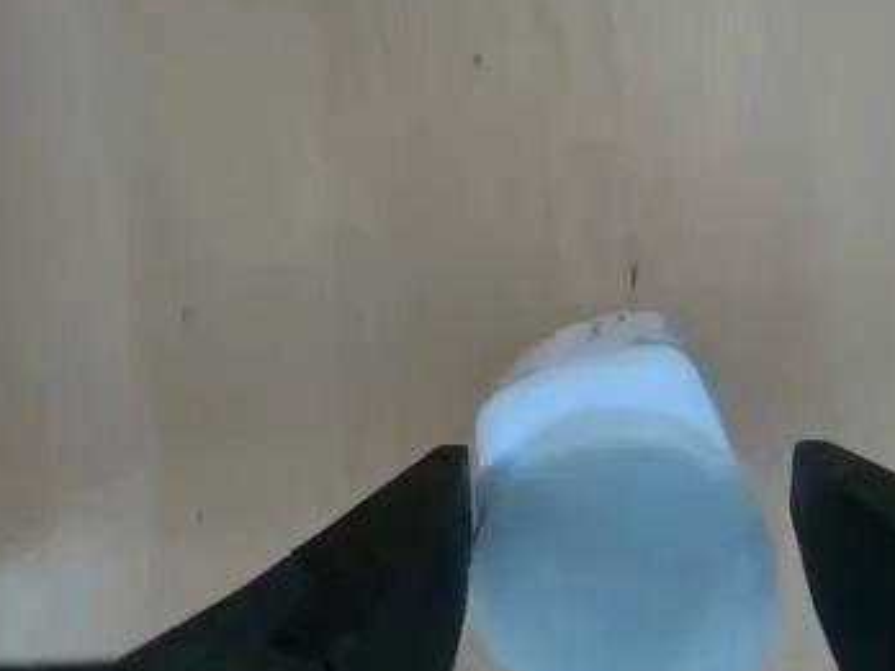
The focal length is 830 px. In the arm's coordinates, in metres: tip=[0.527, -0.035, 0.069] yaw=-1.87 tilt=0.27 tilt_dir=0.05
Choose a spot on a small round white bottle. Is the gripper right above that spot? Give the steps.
Small round white bottle: pixel (618, 530)
Spot straight below the gripper: (632, 489)
Offset right in the image ~ -0.002 m
Offset up in the image ~ -0.004 m
Image right, in the arm's axes = (cos(yaw), sin(yaw)) = (cos(-1.87), sin(-1.87)) = (-0.295, -0.956)
Image up, in the arm's axes = (-sin(yaw), cos(yaw)) = (0.956, -0.295)
Move = offset right * image right + offset up * image up = -0.002 * (-0.295, -0.956) + (-0.004) * (0.956, -0.295) = (-0.003, 0.003) m
Target = tip + move = (0.527, -0.035) + (-0.003, 0.003) = (0.524, -0.032) m
Length of the move = sqrt((-0.003)**2 + 0.003**2) = 0.004 m
Lined up (within 0.02 m)? 0.004 < 0.02, so yes
